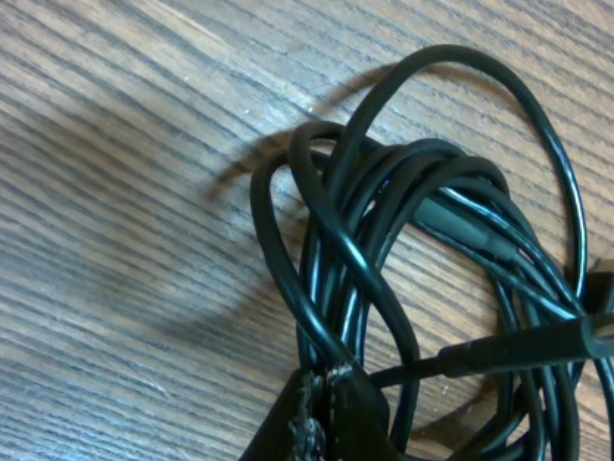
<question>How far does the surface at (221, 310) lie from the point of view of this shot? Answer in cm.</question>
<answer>Close to 14.2 centimetres.</answer>
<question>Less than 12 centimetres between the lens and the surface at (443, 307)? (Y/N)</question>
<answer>N</answer>
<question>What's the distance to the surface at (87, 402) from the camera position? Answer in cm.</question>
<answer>Depth: 13.4 centimetres.</answer>
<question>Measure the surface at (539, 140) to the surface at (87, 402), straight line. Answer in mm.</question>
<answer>Straight line: 169 millimetres.</answer>
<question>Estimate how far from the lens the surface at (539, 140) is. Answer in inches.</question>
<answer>About 6.7 inches from the camera.</answer>
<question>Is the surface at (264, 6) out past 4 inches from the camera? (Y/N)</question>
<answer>Y</answer>
